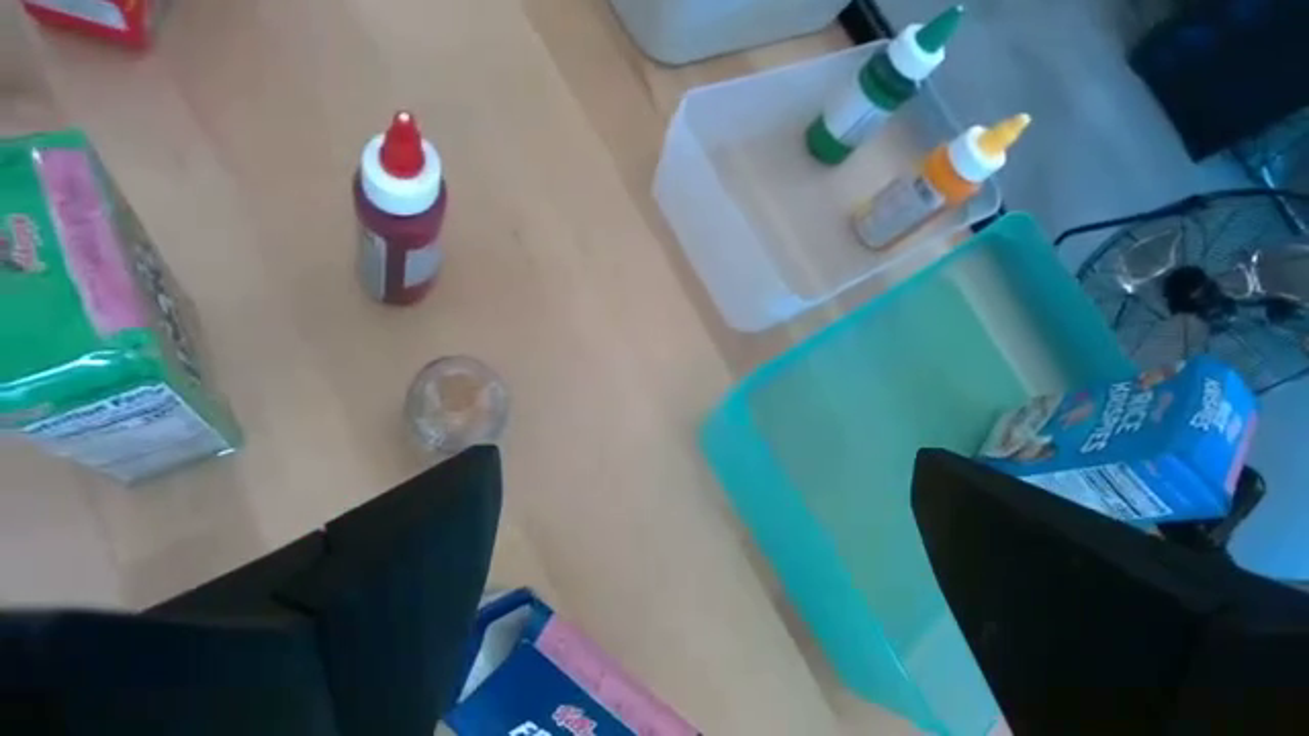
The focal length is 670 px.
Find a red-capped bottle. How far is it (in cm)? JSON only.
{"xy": [401, 195], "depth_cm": 23.7}
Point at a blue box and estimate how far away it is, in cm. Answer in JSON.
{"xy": [1134, 446], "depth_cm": 31.8}
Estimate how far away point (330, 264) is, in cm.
31.3
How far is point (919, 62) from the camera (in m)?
0.369
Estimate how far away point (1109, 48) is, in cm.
227.5
